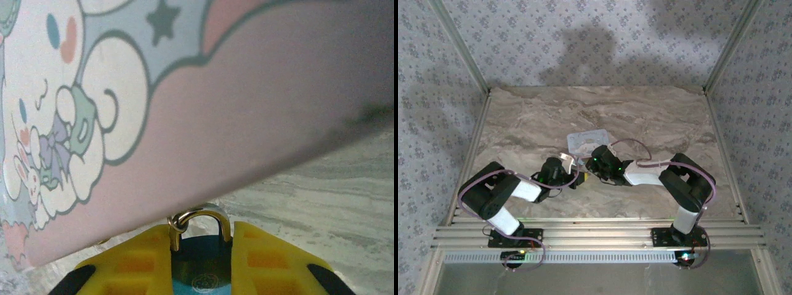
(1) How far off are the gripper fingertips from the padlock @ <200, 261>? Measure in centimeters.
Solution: The separation between the fingertips and the padlock @ <200, 261> measures 1.4 cm.
